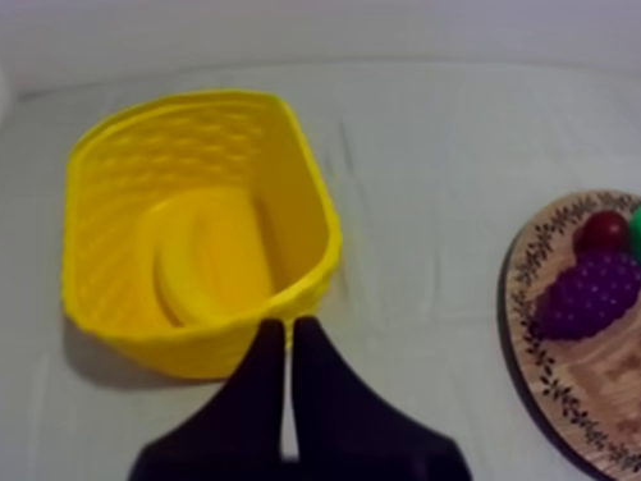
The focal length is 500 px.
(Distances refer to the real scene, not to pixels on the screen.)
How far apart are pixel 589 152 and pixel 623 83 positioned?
233 millimetres

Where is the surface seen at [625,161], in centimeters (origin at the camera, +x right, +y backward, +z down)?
(40.1, -55.3, -10.2)

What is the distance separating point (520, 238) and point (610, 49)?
0.45 m

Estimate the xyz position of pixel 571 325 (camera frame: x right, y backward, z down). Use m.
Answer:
(0.212, -0.374, 0.070)

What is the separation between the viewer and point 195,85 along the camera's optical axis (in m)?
0.64

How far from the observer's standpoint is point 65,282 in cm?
30.3

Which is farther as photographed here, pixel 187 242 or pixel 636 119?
pixel 636 119

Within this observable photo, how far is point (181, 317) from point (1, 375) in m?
0.18

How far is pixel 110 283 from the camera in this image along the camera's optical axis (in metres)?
0.38

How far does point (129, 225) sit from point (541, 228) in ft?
1.34

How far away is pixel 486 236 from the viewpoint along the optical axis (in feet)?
1.57

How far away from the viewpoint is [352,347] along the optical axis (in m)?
0.40

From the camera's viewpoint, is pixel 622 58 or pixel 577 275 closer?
pixel 577 275

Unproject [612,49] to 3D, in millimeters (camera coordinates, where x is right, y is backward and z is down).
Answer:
(475, -651, -304)

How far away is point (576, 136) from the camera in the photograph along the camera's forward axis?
581mm

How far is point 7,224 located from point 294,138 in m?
0.36

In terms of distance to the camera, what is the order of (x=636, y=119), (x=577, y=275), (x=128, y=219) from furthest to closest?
(x=636, y=119) > (x=128, y=219) > (x=577, y=275)

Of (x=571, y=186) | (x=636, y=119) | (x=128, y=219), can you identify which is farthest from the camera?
(x=636, y=119)

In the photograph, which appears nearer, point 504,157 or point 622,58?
point 504,157

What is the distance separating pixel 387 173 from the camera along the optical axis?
1.748ft

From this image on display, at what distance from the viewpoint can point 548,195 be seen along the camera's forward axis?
514 millimetres

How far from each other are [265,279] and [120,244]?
13.8 cm

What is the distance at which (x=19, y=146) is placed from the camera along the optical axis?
579 mm
